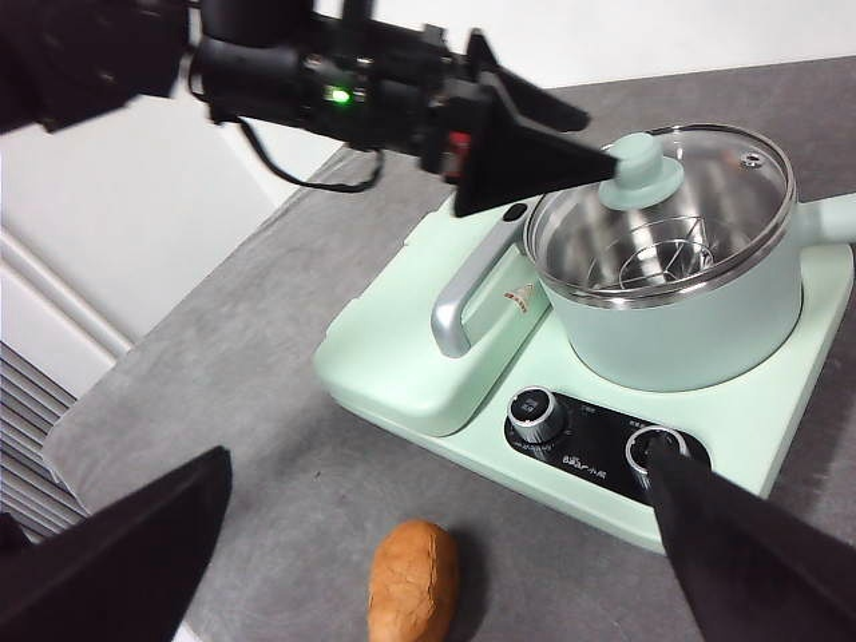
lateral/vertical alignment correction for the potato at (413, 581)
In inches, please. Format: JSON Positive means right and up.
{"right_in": -0.6, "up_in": -8.7}
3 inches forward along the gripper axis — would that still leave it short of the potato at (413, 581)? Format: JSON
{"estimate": true}
